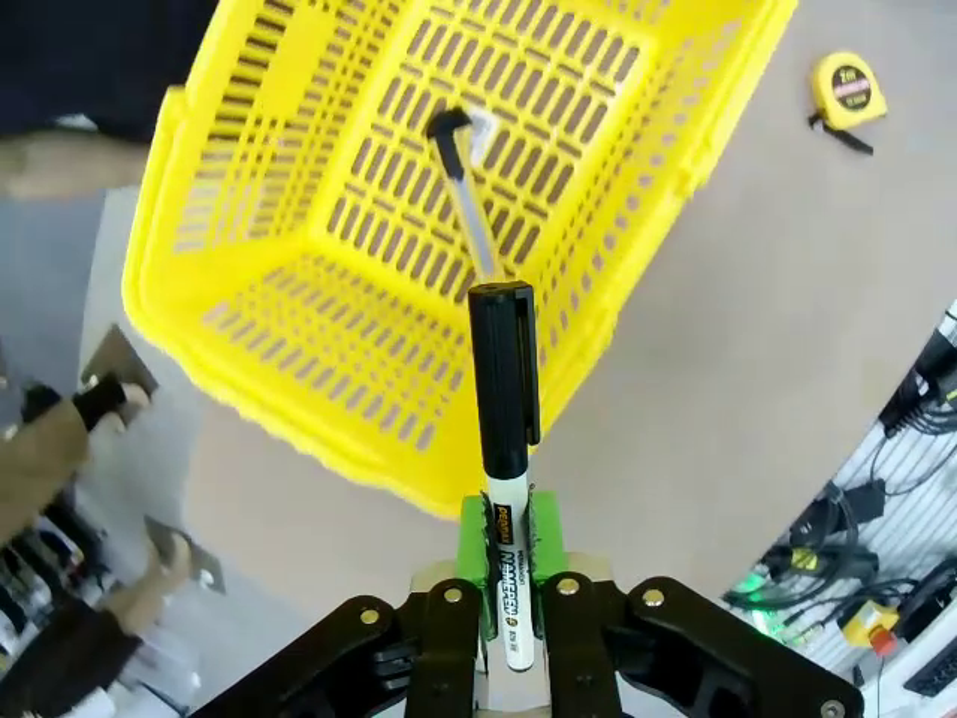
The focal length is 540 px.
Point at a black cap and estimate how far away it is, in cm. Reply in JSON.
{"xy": [500, 307], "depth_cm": 12.1}
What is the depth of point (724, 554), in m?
0.50
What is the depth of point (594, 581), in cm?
11.0
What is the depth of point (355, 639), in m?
0.09
